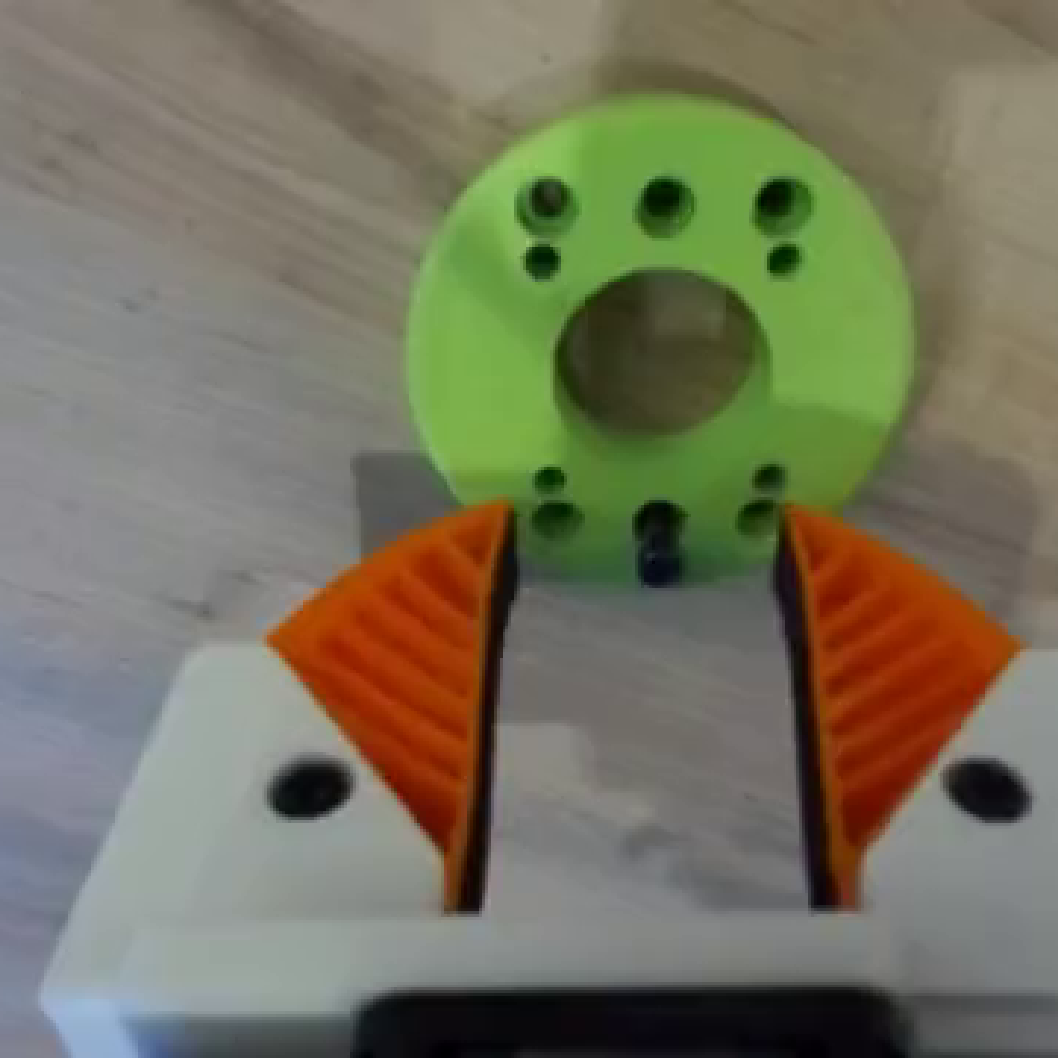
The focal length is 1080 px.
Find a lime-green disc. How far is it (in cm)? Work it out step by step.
Pixel: (553, 230)
Edge pixels: (487, 171), (823, 507)
Size in the image = sqrt((823 - 487)**2 + (507 - 171)**2) = 475 px
Physical size ~ 8.5 cm
Distance = focal length * physical size / size in the image = 1080 * 8.5 / 475 = 19.3 cm
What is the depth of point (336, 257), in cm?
19.8
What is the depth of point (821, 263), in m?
0.180
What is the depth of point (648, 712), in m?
0.245
